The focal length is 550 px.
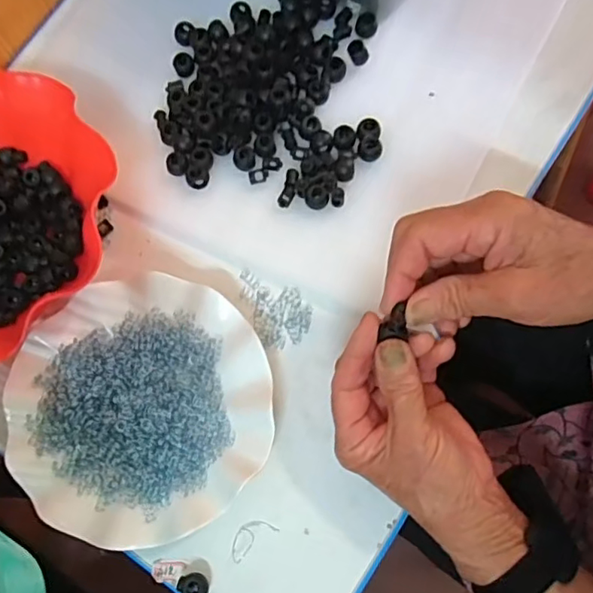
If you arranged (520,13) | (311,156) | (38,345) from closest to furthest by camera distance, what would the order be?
(38,345) → (311,156) → (520,13)

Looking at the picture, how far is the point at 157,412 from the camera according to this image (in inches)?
14.37

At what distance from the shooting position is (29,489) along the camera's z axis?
351 mm

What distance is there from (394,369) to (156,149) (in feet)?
0.881

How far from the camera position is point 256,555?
13.47 inches

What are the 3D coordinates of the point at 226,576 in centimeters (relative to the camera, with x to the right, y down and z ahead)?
(-4.5, 18.2, 33.8)

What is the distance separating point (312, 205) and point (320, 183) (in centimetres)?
1.6

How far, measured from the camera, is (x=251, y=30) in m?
0.465

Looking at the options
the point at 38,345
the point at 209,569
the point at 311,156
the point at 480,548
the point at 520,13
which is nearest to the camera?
the point at 480,548

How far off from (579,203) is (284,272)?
0.901 metres

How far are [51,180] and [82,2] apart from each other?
0.631ft

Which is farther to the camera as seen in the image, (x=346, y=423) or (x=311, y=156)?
(x=311, y=156)

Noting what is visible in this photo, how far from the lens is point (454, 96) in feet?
1.482

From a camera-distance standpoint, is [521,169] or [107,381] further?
[521,169]

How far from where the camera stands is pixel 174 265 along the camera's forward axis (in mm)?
428

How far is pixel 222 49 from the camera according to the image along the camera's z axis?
47.2 cm

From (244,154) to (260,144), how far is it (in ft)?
0.047

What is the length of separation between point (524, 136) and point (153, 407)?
1.106 feet

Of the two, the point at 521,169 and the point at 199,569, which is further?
the point at 521,169

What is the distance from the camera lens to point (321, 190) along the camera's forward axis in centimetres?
41.9

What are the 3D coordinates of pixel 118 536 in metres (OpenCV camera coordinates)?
(-0.115, 0.154, 0.335)

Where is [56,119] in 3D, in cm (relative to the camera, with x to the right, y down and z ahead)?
(-18.2, -13.2, 43.3)

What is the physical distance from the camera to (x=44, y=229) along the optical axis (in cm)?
43.6
